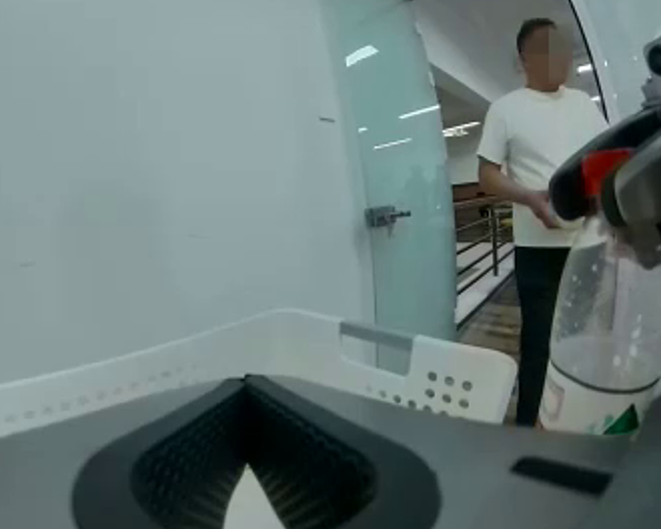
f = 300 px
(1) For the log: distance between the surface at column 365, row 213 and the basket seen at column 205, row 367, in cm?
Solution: 97.9
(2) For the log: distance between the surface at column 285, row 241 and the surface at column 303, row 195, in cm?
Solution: 18.4
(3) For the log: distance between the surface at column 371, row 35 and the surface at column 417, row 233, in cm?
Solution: 102.0
